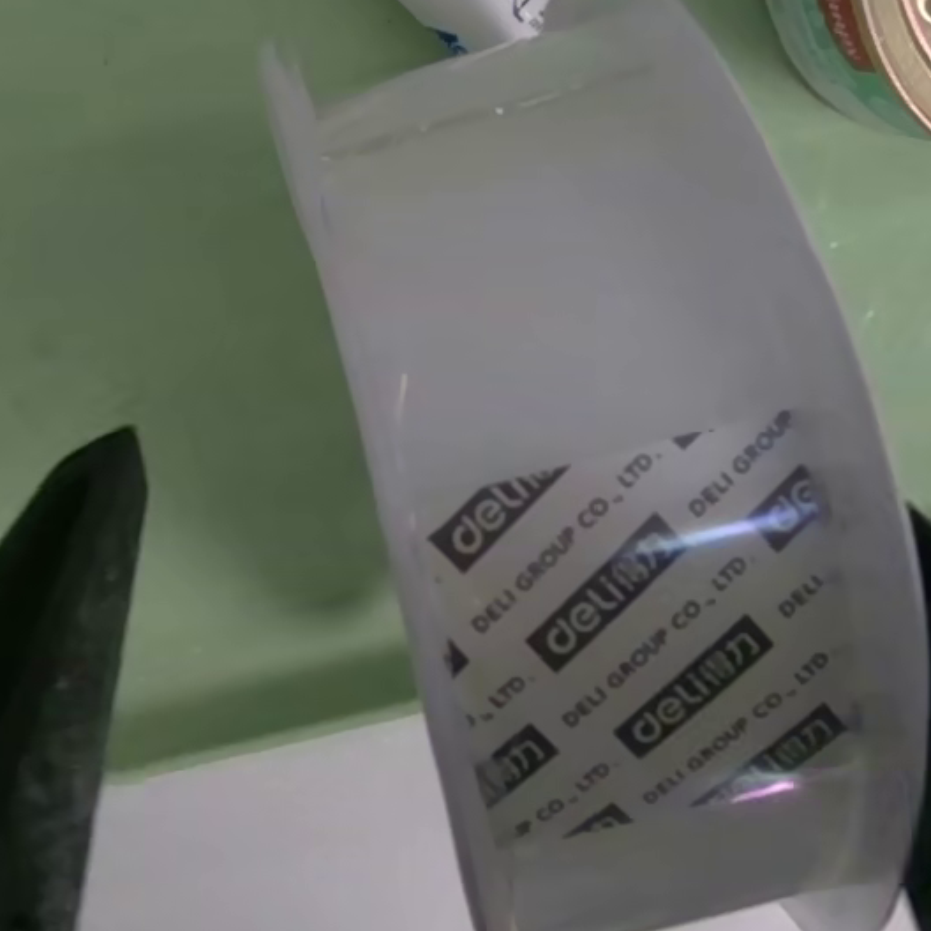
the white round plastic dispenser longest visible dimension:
7.7 cm.
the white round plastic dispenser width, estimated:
3.5 cm.
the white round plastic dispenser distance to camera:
8.1 cm.
